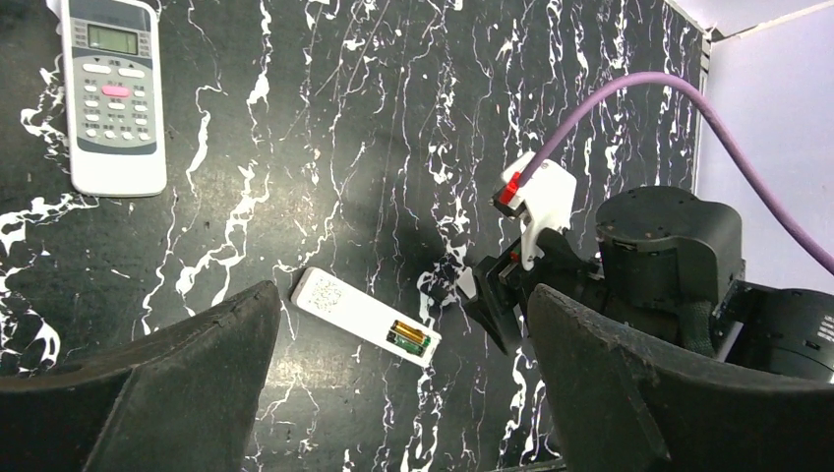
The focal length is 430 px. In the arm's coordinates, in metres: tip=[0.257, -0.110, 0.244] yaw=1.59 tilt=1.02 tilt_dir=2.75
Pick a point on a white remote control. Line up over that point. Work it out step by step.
White remote control: pixel (108, 27)
Where the gripper would land: (250, 267)
Offset right in the picture ~ -0.098 m
Offset up in the picture ~ 0.162 m
Picture right, in the arm's axes = (cos(yaw), sin(yaw)) = (cos(1.59), sin(1.59)) = (-0.019, 1.000)
Picture up, in the arm's axes = (-sin(yaw), cos(yaw)) = (-1.000, -0.019)
Move = offset right * picture right + offset up * picture up = -0.098 * (-0.019, 1.000) + 0.162 * (-1.000, -0.019) = (-0.160, -0.101) m
Goal = tip + move = (0.257, -0.110) + (-0.160, -0.101) = (0.097, -0.211) m
Distance to move = sqrt((-0.160)**2 + (-0.101)**2) = 0.189 m
Lined up before the move (within 0.02 m)? 0.189 >= 0.02, so no
